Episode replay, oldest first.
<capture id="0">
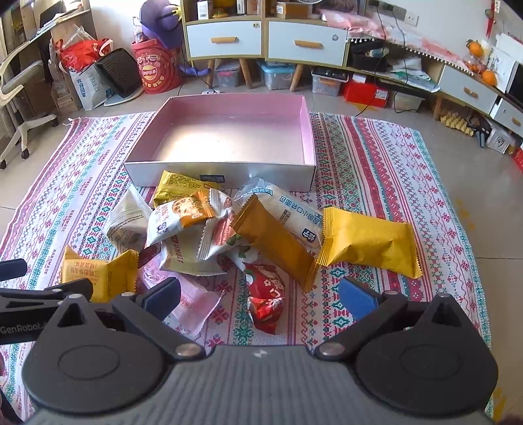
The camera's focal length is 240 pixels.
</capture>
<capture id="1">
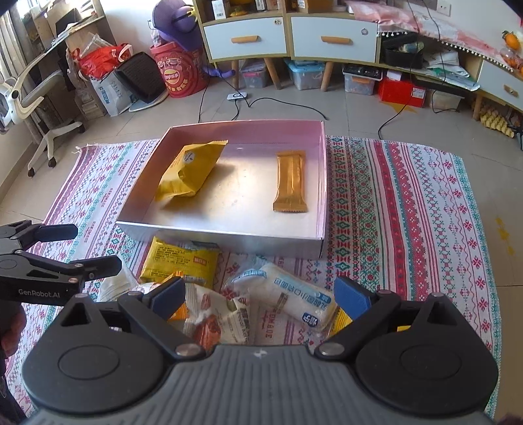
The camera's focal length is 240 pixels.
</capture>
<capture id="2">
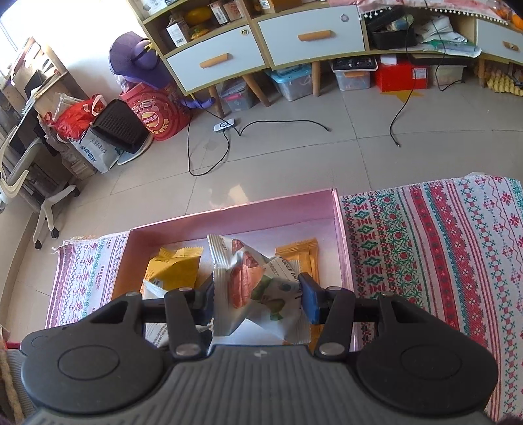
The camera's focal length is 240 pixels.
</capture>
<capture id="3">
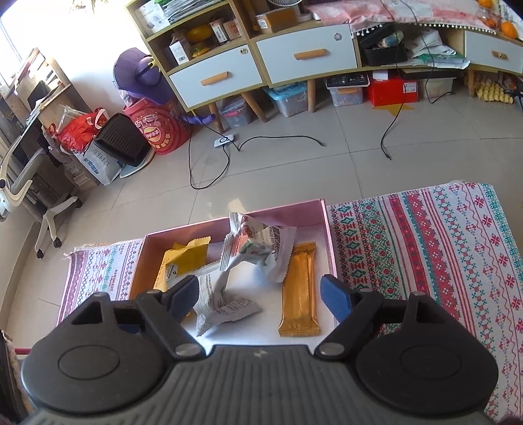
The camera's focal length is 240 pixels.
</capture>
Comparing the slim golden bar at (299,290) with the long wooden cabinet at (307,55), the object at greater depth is the long wooden cabinet.
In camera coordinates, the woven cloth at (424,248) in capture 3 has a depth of 9.0 inches.
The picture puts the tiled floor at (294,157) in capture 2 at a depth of 31.1 inches.
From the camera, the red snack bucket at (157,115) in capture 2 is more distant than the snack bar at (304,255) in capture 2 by 32.8 inches.
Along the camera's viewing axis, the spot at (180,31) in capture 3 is 30.2 inches out.
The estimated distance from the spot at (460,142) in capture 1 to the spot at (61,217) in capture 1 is 55.8 inches.
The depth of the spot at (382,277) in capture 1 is 9.3 inches.
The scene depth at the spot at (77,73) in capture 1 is 39.6 inches.
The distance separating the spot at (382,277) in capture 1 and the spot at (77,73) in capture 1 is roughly 72.4 inches.
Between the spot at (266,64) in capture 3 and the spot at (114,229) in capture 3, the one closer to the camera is the spot at (266,64) in capture 3.
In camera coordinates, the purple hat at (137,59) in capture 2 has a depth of 30.9 inches.
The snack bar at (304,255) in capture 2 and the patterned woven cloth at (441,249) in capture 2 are 5.5 inches apart.
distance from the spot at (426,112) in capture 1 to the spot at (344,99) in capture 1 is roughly 17.1 inches
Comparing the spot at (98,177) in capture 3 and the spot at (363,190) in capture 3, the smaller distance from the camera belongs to the spot at (363,190) in capture 3.
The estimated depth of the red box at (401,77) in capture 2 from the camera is 29.2 inches.
